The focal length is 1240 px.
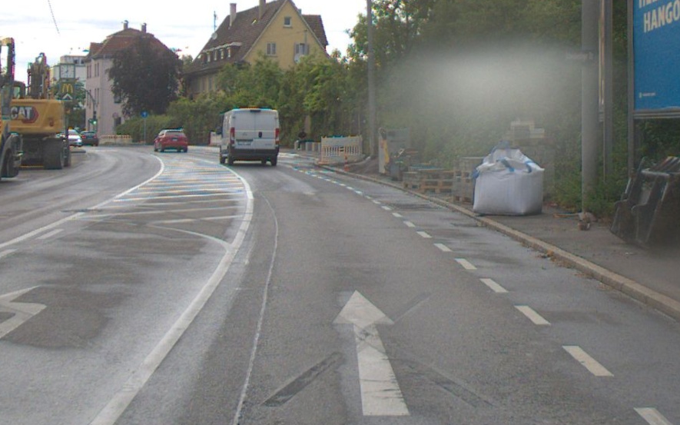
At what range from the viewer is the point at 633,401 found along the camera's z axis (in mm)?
7022

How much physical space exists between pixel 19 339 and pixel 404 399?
3.15 meters

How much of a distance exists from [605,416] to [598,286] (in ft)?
18.9

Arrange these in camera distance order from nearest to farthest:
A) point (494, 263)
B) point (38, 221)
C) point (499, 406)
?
point (499, 406)
point (494, 263)
point (38, 221)

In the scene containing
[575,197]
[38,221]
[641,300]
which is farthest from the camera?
[575,197]

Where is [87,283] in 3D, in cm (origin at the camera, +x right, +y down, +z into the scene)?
(-242, 64, 1212)

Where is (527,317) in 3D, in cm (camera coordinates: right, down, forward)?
(152, 81, 1008)

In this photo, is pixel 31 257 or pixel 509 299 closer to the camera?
pixel 509 299

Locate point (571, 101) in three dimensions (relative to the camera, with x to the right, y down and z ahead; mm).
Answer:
(4862, -2225, 25813)

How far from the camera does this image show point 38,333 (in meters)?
9.10

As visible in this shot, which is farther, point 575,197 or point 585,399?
point 575,197

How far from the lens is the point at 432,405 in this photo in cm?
705

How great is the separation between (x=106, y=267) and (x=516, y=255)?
5.09 meters

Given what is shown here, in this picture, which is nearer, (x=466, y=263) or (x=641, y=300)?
(x=641, y=300)

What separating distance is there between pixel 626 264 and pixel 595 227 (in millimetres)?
4990

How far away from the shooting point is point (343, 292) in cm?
1163

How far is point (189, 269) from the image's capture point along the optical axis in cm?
1321

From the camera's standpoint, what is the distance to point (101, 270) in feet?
42.9

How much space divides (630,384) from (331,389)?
179 centimetres

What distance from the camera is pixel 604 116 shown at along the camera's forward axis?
70.3 ft

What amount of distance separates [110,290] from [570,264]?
539 cm

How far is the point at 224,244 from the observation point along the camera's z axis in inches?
637

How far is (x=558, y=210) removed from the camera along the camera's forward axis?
21916 millimetres
